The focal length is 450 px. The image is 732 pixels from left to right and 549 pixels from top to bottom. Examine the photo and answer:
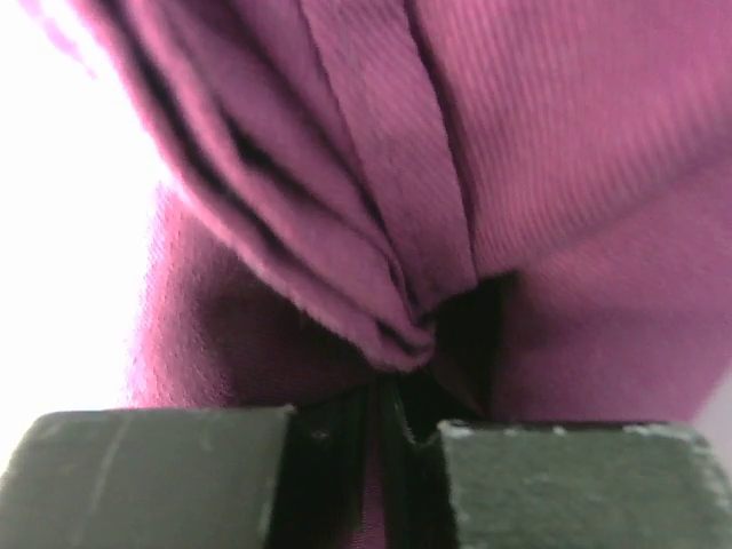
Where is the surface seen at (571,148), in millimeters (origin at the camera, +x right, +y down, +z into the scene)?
(33, -23, 76)

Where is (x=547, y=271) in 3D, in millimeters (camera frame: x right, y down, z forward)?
(36, -2, 94)

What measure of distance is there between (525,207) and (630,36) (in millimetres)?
30

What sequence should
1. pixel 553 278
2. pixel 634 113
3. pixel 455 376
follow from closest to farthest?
pixel 634 113 → pixel 553 278 → pixel 455 376

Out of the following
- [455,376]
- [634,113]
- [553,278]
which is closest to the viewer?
[634,113]

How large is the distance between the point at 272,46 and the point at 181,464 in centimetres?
6.5

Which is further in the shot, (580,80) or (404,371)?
(404,371)

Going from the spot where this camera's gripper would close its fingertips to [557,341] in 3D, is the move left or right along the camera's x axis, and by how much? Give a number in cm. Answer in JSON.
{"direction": "right", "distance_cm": 4.2}

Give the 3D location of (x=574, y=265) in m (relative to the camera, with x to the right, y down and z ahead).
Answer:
(0.041, -0.003, 0.091)

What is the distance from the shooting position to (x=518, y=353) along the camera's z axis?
107 millimetres

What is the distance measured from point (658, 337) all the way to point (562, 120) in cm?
5.0

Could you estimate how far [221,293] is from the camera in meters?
0.085

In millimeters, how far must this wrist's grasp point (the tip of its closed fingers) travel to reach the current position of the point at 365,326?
59

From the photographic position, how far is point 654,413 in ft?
0.329

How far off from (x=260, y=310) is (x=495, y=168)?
5.2 cm

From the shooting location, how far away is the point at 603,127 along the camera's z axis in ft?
0.239

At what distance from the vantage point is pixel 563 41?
0.233ft

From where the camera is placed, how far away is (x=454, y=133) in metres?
0.080

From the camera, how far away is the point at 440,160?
0.262ft

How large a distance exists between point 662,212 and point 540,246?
2.2 centimetres

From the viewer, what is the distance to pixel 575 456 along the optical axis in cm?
3.2

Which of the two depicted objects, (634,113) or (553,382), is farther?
(553,382)

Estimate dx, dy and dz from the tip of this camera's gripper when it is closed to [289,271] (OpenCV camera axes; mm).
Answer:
(-15, -20, -65)

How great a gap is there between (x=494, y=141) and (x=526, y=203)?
13 millimetres

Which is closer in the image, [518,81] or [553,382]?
[518,81]

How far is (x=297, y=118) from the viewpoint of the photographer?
76mm
